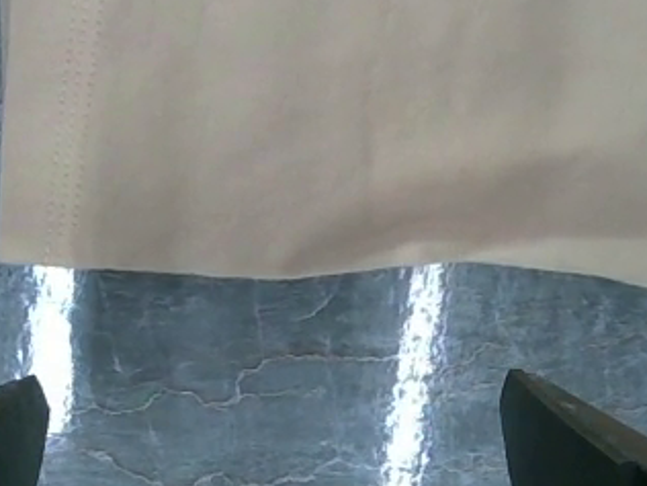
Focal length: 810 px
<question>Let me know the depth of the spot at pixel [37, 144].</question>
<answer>Approximately 20.1 centimeters.</answer>
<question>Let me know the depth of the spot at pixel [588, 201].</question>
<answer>Approximately 22.1 centimeters.</answer>
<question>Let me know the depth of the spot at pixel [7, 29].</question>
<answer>Approximately 19.9 centimeters.</answer>
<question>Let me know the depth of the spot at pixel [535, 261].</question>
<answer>Approximately 22.0 centimeters.</answer>
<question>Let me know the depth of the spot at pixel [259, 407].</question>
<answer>Approximately 21.8 centimeters.</answer>
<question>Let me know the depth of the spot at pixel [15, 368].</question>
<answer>Approximately 20.8 centimeters.</answer>
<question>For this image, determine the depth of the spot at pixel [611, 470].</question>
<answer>Approximately 10.1 centimeters.</answer>
